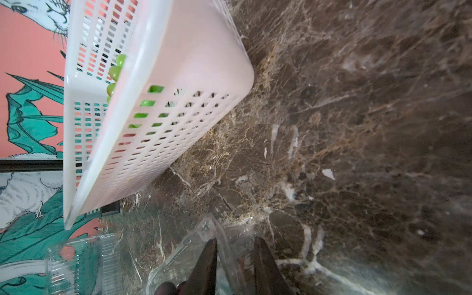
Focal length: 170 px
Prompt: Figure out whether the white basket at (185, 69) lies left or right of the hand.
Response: left

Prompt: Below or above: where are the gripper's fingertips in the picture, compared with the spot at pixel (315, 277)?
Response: above

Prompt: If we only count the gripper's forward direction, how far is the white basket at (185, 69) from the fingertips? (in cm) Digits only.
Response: 2.6

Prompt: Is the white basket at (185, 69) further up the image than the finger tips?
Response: yes

